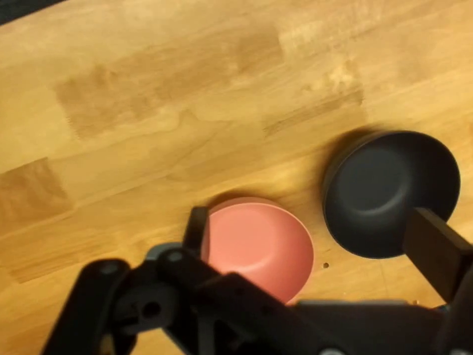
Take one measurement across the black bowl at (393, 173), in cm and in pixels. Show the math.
Physical size: about 17.6 cm
Edges: (331, 233), (445, 146)
Size in pixels = sqrt((445 - 331)^2 + (233 - 146)^2) = 143 px
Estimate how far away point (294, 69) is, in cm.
45.1
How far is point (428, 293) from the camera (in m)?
0.60
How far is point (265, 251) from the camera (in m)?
0.53
